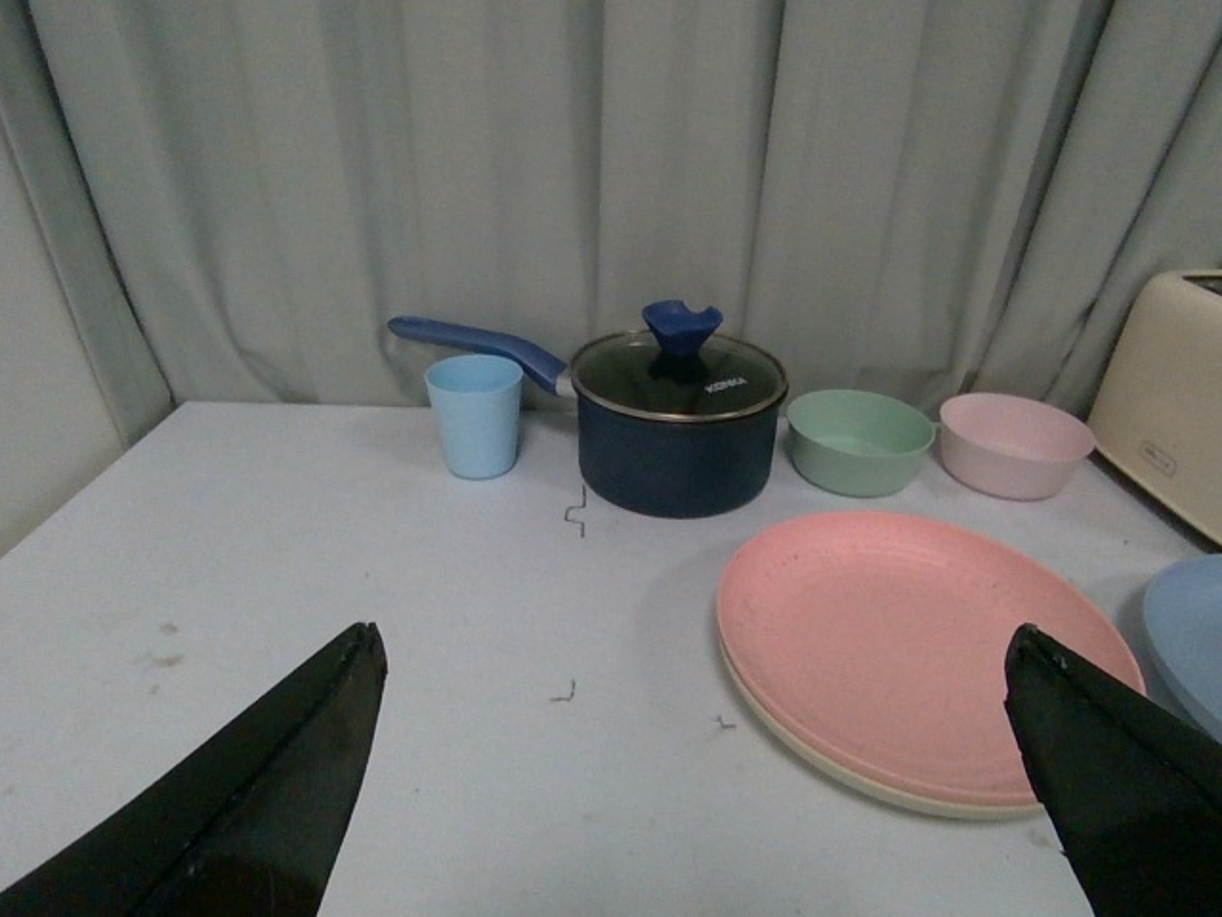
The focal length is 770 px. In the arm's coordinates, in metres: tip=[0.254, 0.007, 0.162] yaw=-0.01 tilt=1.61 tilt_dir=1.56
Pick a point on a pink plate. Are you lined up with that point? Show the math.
Pink plate: pixel (921, 640)
Where the gripper would land, going straight down: below the image
Error right in the image ~ 0.185 m
Error up in the image ~ 0.276 m
Image right, in the arm's axes = (cos(yaw), sin(yaw)) = (cos(-0.01), sin(-0.01)) = (1.000, -0.010)
Image up, in the arm's axes = (-sin(yaw), cos(yaw)) = (0.010, 1.000)
Move = error right * image right + error up * image up = 0.185 * (1.000, -0.010) + 0.276 * (0.010, 1.000) = (0.188, 0.274) m
Target = tip + move = (0.254, 0.007) + (0.188, 0.274) = (0.442, 0.281) m
Length of the move = sqrt(0.188**2 + 0.274**2) = 0.332 m
Lined up (within 0.02 m)? 0.332 >= 0.02, so no
